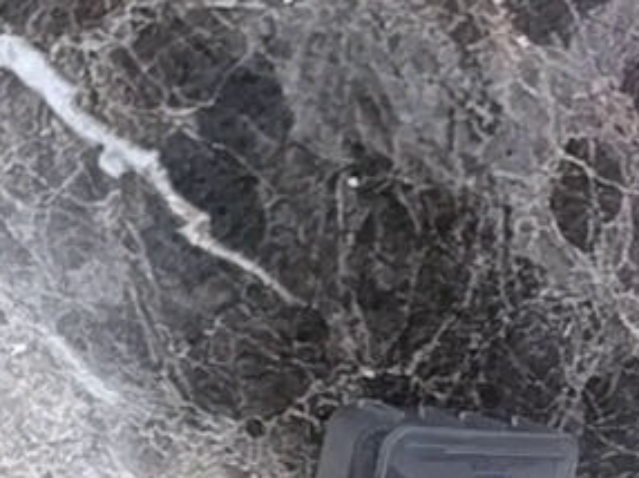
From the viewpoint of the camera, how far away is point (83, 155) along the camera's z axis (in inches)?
4.75

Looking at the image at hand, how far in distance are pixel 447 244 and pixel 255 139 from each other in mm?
37

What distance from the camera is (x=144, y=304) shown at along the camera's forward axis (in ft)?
0.411

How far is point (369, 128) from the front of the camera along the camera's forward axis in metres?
0.124

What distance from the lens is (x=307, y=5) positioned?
12.0 centimetres

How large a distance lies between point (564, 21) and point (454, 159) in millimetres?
32

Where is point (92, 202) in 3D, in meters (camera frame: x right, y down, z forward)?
(-0.037, -0.005, 0.122)

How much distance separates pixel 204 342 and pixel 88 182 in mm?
33

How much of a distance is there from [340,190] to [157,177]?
1.18 inches

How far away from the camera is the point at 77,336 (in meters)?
0.125

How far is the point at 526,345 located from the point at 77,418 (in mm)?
80

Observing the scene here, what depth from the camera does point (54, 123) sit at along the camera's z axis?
0.392 feet

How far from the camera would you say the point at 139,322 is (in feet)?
0.412

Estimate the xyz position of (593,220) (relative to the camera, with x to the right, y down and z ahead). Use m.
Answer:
(0.049, -0.003, 0.131)

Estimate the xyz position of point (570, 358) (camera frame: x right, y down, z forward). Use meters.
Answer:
(0.046, 0.023, 0.134)

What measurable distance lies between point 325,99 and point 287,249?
2.5 cm

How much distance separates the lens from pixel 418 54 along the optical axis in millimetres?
123

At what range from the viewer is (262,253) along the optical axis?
0.413 feet
